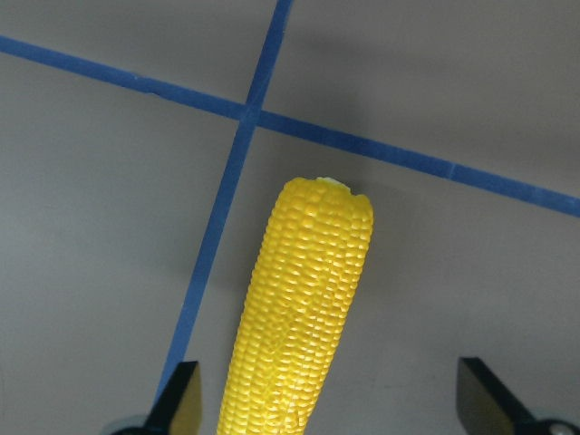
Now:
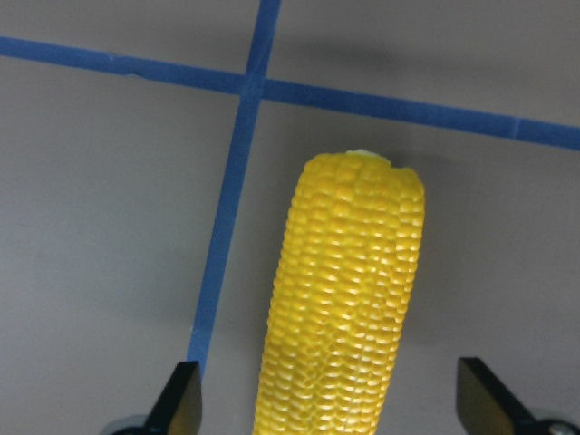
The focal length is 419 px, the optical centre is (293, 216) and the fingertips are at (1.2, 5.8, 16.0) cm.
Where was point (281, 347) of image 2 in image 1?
[253, 322]
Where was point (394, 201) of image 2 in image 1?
[347, 220]
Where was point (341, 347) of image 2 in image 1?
[298, 325]
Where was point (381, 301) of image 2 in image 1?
[330, 293]
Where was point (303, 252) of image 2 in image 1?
[276, 251]
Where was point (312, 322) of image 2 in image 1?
[278, 304]
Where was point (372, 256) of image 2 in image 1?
[326, 259]
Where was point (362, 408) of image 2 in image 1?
[310, 373]
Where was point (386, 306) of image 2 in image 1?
[334, 298]
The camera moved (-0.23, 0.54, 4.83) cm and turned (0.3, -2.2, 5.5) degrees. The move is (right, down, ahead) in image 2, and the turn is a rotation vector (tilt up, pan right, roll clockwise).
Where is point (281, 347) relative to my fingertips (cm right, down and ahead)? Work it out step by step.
Same point in image 1: (253, 322)
Lens distortion: small
With the camera's turn undone = (253, 322) rotated by (-0.3, 2.2, -5.5) degrees = (280, 327)
Disparity in y = 327 - 347 = -20 px
Pixels from centre = 327 - 216 = 111 px
Depth = (focal length * move down - pixels from centre * move ahead) / disparity = (419 * 0.54 - 111 * 4.83) / (-20) = (226.26 - 536.13) / (-20) = -309.87 / (-20) = 15.5 cm
Right of the camera = (x - centre x) * depth / focal length = (281 - 293) * 15.5 / 419 = -0.4 cm
Down from the camera = (y - centre y) * depth / focal length = (347 - 216) * 15.5 / 419 = 4.8 cm
From the fingertips = (right, down, depth) - fingertips = (-0.4, 4.8, 15.5) - (1.2, 5.8, 16.0) = (-1.6, -1.0, -0.5) cm
Between the fingers? maybe
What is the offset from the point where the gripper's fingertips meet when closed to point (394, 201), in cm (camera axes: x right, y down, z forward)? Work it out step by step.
Same point in image 1: (347, 220)
Lens distortion: small
With the camera's turn undone = (347, 220) rotated by (-0.3, 2.2, -5.5) degrees = (364, 216)
Disparity in x = 364 - 394 = -30 px
Pixels from centre = 364 - 293 = 71 px
Depth = (focal length * move right - pixels from centre * move ahead) / disparity = (419 * (-0.23) - 71 * 4.83) / (-30) = (-96.37 - 342.93) / (-30) = -439.3 / (-30) = 14.6 cm
Right of the camera = (x - centre x) * depth / focal length = (394 - 293) * 14.6 / 419 = 3.5 cm
Down from the camera = (y - centre y) * depth / focal length = (201 - 216) * 14.6 / 419 = -0.5 cm
From the fingertips = (right, down, depth) - fingertips = (3.5, -0.5, 14.6) - (1.2, 5.8, 16.0) = (2.3, -6.3, -1.4) cm
Between the fingers? no
